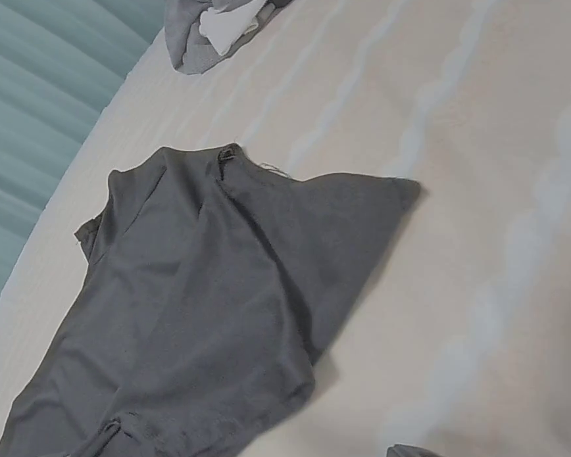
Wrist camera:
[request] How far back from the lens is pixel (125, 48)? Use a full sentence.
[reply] The depth of pixel (125, 48) is 1.377 m.
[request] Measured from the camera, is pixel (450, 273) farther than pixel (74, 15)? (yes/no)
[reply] No.
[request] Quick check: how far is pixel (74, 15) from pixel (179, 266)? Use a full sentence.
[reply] Pixel (74, 15) and pixel (179, 266) are 1.576 m apart.
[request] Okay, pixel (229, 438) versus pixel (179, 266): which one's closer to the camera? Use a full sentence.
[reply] Checking pixel (229, 438) against pixel (179, 266), the one with less depth is pixel (229, 438).
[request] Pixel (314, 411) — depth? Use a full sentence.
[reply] In this image, the depth of pixel (314, 411) is roughly 0.135 m.
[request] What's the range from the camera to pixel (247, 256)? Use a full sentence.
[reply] The z-distance from the camera to pixel (247, 256) is 0.210 m.
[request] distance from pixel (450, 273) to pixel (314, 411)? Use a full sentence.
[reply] Between pixel (450, 273) and pixel (314, 411), the distance is 0.081 m.
